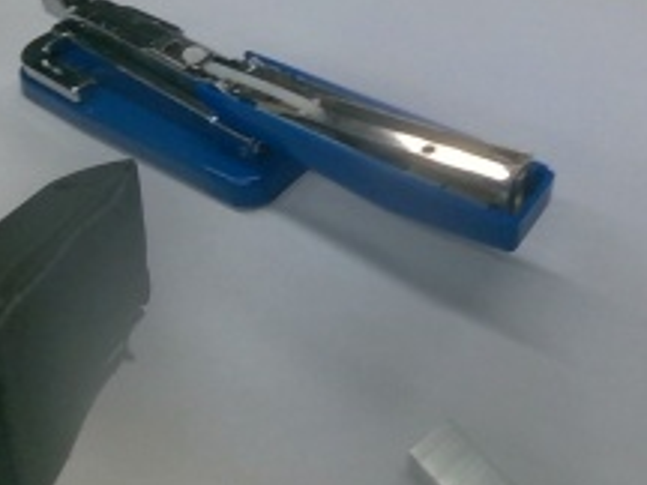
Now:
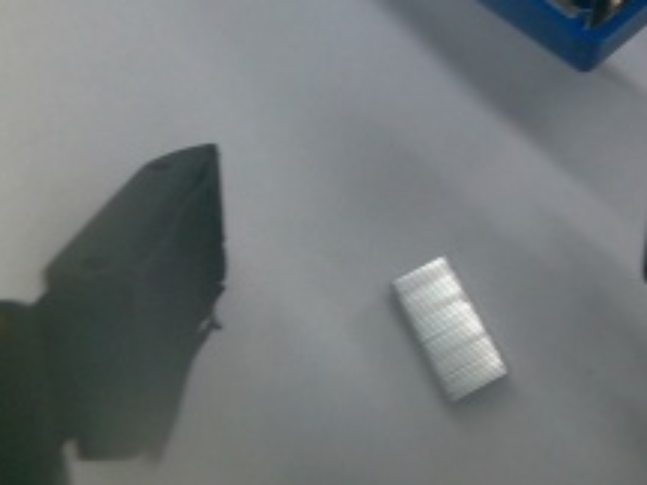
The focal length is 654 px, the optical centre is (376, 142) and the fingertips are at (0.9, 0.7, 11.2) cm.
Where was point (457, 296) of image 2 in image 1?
[466, 448]
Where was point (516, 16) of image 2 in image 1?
[449, 225]
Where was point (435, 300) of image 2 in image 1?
[449, 457]
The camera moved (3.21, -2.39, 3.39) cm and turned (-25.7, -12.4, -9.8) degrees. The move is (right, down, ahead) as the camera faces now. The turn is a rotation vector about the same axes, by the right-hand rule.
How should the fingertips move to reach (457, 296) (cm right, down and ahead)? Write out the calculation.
Same point in image 1: (466, 448)
Lens distortion: small
Corrected for the turn = (466, 448) rotated by (25.7, 12.4, 9.8) degrees = (574, 163)
Disparity in y = 163 − 296 = -133 px
Pixels from centre = 163 − 142 = 21 px
Depth = (focal length × move down − pixels from centre × move ahead) ÷ disparity = (654 × (-2.39) − 21 × 3.39) ÷ (-133) = (-1563.06 − 71.19) ÷ (-133) = -1634.25 ÷ (-133) = 12.3 cm
Right of the camera = (x − centre x) × depth ÷ focal length = (457 − 376) × 12.3 ÷ 654 = 1.5 cm
Down from the camera = (y − centre y) × depth ÷ focal length = (296 − 142) × 12.3 ÷ 654 = 2.9 cm
Offset = (right, down, depth) − fingertips = (1.5, 2.9, 12.3) − (0.9, 0.7, 11.2) = (0.6, 2.2, 1.1) cm
Would the fingertips close on that exact spot? no
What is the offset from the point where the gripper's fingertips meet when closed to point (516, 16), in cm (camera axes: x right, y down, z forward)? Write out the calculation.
Same point in image 1: (449, 225)
Lens distortion: small
Corrected for the turn = (449, 225) rotated by (25.7, 12.4, 9.8) degrees = (616, -53)
Disparity in x = 616 − 516 = 100 px
Pixels from centre = 616 − 376 = 240 px
Depth = (focal length × move right − pixels from centre × move ahead) ÷ disparity = (654 × 3.21 − 240 × 3.39) ÷ 100 = (2099.34 − 813.6) ÷ 100 = 1285.74 ÷ 100 = 12.9 cm
Right of the camera = (x − centre x) × depth ÷ focal length = (516 − 376) × 12.9 ÷ 654 = 2.8 cm
Down from the camera = (y − centre y) × depth ÷ focal length = (16 − 142) × 12.9 ÷ 654 = -2.5 cm
Offset = (right, down, depth) − fingertips = (2.8, -2.5, 12.9) − (0.9, 0.7, 11.2) = (1.9, -3.2, 1.7) cm
Would the fingertips close on that exact spot? no
